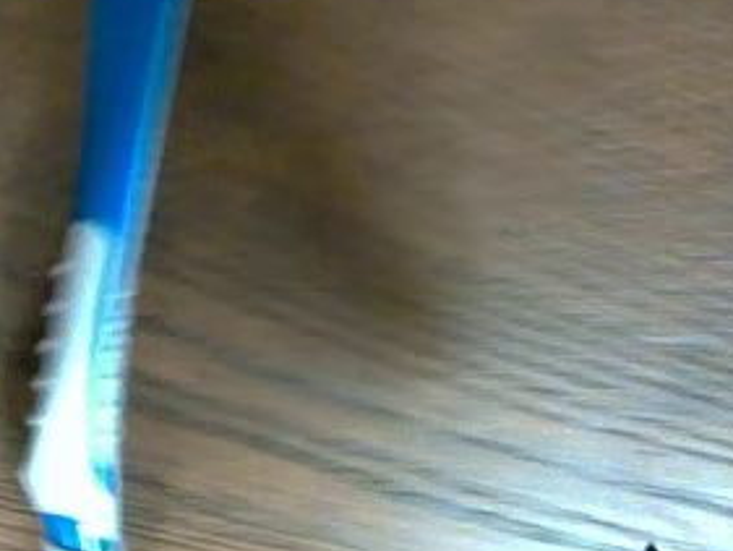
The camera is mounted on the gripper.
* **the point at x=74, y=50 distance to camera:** 95 millimetres.
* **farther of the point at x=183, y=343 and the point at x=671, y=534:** The point at x=671, y=534.
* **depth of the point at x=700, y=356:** 125 millimetres.
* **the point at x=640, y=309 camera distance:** 120 millimetres.
